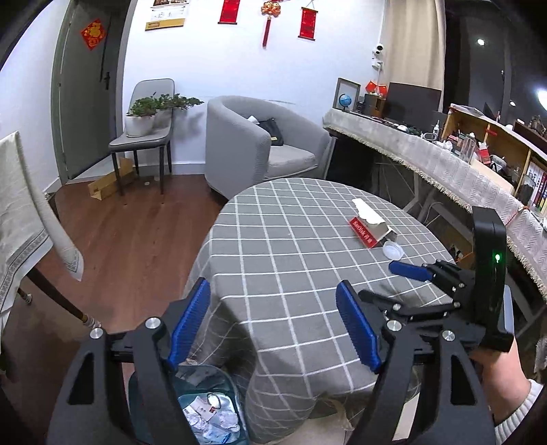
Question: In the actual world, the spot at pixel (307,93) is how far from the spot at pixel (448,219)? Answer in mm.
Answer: 1412 millimetres

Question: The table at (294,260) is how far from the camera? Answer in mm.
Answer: 279 millimetres

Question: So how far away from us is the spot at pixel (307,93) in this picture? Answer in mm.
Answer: 1476 millimetres

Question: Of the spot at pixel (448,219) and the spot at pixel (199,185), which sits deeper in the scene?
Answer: The spot at pixel (199,185)

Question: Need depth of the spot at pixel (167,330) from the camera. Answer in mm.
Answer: 73 millimetres

